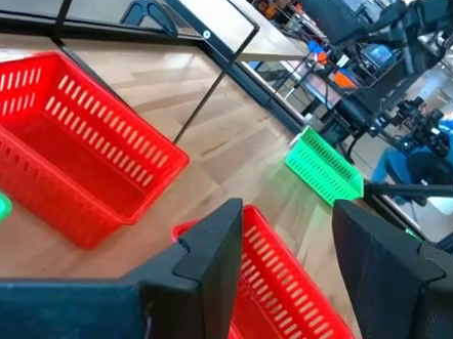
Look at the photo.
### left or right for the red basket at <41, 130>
The red basket at <41, 130>? left.

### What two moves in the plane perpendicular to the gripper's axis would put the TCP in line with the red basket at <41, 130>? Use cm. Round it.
It's 21cm left and 2cm down.

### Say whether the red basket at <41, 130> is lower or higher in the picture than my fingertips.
In the picture, the red basket at <41, 130> appears higher than the fingertips.

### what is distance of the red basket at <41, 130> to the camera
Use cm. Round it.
29cm, roughly.

